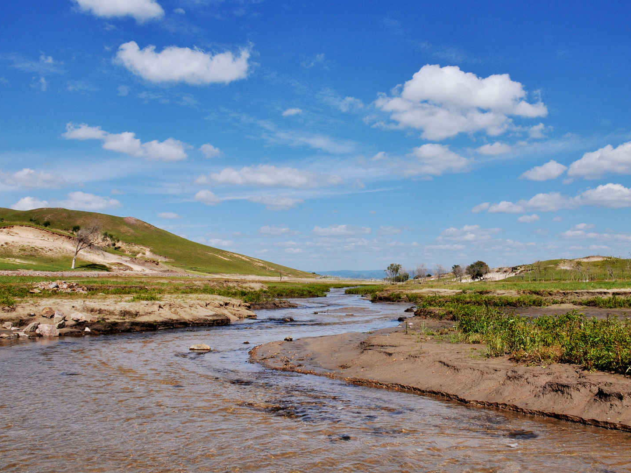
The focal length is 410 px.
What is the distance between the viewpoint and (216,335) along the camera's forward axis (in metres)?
28.1

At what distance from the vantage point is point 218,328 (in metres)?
32.1

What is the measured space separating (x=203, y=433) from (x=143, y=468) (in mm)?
2075

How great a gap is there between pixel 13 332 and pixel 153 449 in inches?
839

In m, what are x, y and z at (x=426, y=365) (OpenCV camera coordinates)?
(4.16, 4.84, 15.45)

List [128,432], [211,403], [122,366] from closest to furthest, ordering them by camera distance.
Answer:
[128,432]
[211,403]
[122,366]

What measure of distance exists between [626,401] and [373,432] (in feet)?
20.5

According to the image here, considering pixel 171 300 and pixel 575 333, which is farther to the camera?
pixel 171 300

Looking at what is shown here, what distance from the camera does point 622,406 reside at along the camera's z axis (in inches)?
389

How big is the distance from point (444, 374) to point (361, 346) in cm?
629

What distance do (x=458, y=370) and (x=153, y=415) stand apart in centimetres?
968

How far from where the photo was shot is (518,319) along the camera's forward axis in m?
19.7

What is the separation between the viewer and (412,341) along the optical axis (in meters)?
19.6

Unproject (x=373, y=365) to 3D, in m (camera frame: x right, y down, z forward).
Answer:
(2.41, 5.29, 16.93)

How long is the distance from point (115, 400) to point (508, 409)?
11.6m

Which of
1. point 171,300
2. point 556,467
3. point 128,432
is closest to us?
point 556,467

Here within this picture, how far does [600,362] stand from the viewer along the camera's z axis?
11920mm

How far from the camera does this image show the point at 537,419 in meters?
10.6

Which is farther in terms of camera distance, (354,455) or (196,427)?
(196,427)

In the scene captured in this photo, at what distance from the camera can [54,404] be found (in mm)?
12284

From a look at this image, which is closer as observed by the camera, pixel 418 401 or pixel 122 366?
pixel 418 401

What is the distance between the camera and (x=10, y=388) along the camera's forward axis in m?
13.9

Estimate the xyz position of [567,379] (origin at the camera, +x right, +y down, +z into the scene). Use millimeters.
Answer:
(7135, 4052, 11548)
